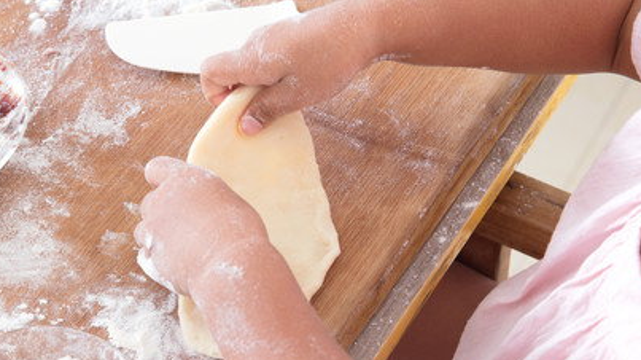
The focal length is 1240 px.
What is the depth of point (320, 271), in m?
0.73
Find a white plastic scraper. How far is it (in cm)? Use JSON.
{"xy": [190, 35], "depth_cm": 83.8}
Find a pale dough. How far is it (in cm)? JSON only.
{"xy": [271, 196], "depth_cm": 75.4}
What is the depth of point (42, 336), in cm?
69.5
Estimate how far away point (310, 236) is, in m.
0.74
